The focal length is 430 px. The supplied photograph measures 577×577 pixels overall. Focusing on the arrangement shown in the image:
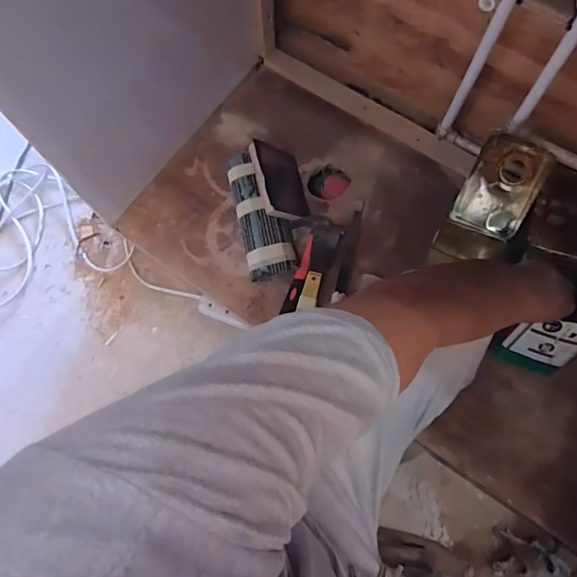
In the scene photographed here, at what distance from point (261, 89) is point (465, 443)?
811 millimetres

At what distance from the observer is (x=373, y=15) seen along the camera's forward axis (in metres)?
0.792

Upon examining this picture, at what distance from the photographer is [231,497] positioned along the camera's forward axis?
0.159 meters

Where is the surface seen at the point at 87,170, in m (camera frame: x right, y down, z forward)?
(-0.335, -0.198, 0.712)

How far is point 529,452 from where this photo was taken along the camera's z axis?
71.9cm

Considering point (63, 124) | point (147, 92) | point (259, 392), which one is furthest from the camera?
point (147, 92)

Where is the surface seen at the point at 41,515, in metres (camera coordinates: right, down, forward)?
(-0.077, 0.071, 0.134)

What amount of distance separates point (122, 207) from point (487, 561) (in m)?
0.916

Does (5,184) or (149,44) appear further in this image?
(5,184)

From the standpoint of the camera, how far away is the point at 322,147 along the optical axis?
2.904ft

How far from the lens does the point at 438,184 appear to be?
870 millimetres

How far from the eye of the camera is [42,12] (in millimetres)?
527

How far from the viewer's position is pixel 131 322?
87.8cm

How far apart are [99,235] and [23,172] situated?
23.5 centimetres

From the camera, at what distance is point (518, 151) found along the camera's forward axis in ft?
2.455

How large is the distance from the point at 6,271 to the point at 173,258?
37.8cm

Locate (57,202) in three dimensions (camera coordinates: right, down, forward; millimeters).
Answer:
(-502, -187, 929)

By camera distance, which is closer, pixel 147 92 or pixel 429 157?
pixel 147 92

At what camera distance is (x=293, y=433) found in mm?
193

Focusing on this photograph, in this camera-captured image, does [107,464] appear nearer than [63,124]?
Yes

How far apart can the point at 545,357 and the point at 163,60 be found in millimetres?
778

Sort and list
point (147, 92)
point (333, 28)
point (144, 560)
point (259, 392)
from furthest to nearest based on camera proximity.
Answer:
1. point (333, 28)
2. point (147, 92)
3. point (259, 392)
4. point (144, 560)

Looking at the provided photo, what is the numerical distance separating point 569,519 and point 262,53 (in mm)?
1031
